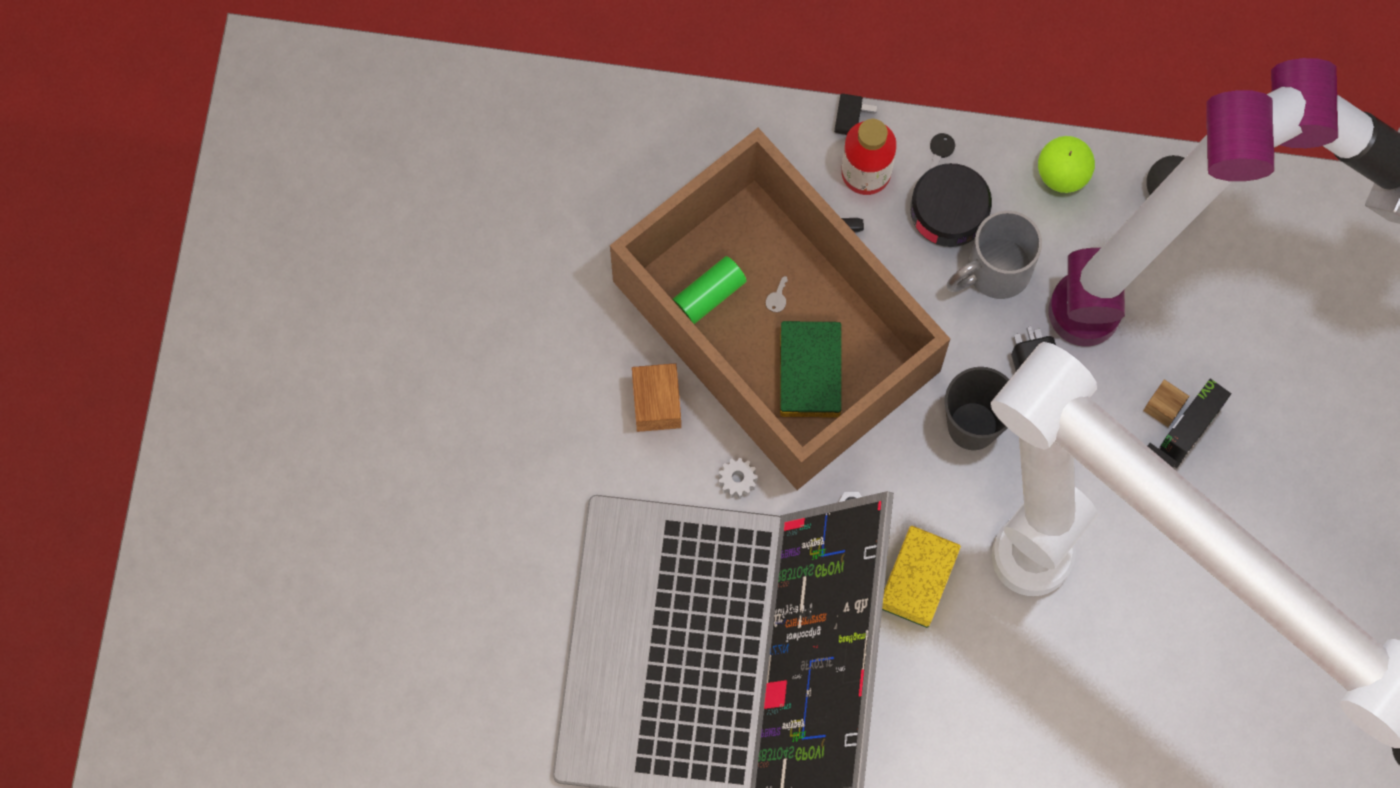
what depth is the sponge @ (810, 369) at
I need it in m. Answer in a sentence.
The estimated depth of the sponge @ (810, 369) from the camera is 2.95 m.
what depth is the surface at (587, 462) at
I need it in m. Answer in a sentence.
The estimated depth of the surface at (587, 462) from the camera is 2.95 m.
what depth is the bottle @ (868, 157) at
I need it in m. Answer in a sentence.
The estimated depth of the bottle @ (868, 157) from the camera is 2.95 m.
what depth is the cube @ (1166, 403) at
I need it in m. Answer in a sentence.
The estimated depth of the cube @ (1166, 403) from the camera is 2.94 m.
what depth is the surface at (1341, 89) at
I need it in m. Answer in a sentence.
The estimated depth of the surface at (1341, 89) from the camera is 3.93 m.
what depth is the surface at (758, 621) at
I need it in m. Answer in a sentence.
The estimated depth of the surface at (758, 621) from the camera is 2.90 m.
Where along the depth axis is the surface at (830, 339), counting from the camera in m? Answer in a sentence.
In this image, the depth of the surface at (830, 339) is roughly 2.96 m.
